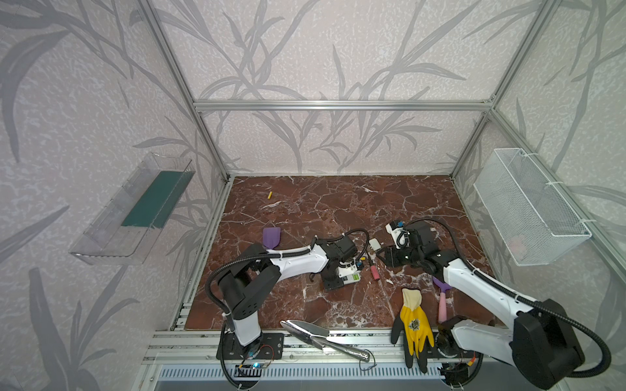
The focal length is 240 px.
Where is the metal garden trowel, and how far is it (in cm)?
(318, 336), 78.1 cm
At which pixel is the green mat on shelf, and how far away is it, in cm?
(161, 198), 66.4 cm
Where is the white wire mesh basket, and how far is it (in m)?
(533, 221), 0.652 m
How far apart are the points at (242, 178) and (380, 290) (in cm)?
87.1
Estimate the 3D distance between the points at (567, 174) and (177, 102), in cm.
131.1
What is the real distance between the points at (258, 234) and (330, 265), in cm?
48.5
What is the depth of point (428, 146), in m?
1.17
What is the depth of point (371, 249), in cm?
98.0
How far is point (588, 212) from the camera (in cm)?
63.3
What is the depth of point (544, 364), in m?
0.40
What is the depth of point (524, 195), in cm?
68.2
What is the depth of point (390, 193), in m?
1.17
